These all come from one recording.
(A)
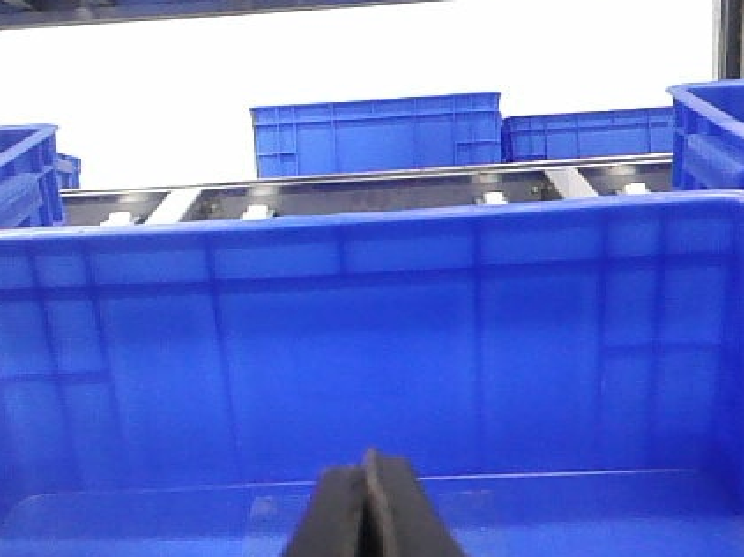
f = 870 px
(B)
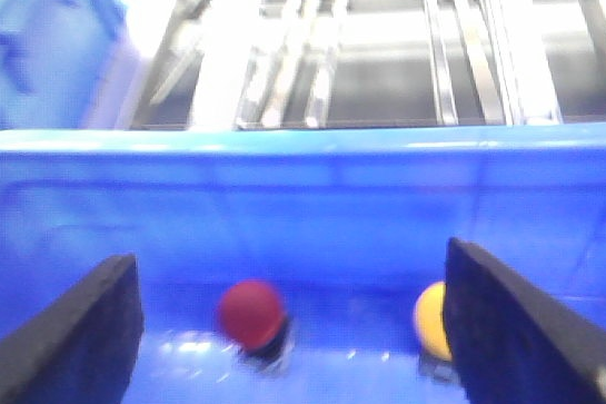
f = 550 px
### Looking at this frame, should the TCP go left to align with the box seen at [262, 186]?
Yes

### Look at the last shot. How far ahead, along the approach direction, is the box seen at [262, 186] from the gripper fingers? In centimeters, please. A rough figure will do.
Only counting the approach direction, the box seen at [262, 186] is forward of the fingertip plane by 17 cm.

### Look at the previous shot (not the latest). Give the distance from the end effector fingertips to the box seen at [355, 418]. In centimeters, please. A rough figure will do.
The gap from the gripper tips to the box seen at [355, 418] is around 37 cm.

